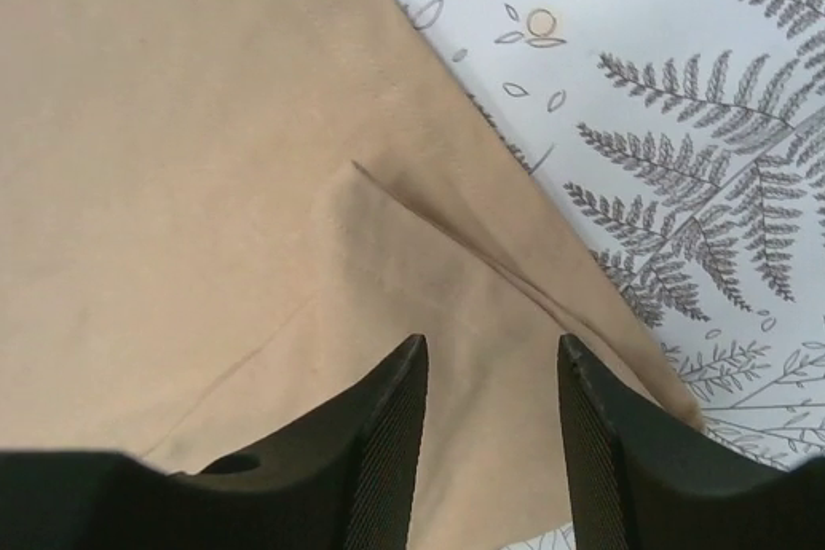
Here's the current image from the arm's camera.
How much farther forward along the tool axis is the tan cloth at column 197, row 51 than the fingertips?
The tan cloth at column 197, row 51 is 8.9 centimetres ahead.
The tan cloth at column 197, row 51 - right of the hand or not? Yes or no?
No
